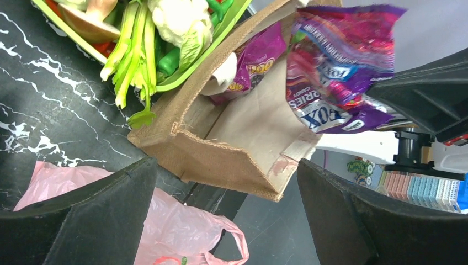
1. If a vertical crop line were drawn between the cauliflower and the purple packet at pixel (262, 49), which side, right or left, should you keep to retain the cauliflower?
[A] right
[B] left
B
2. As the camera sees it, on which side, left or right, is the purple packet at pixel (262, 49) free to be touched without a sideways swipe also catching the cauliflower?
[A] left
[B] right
B
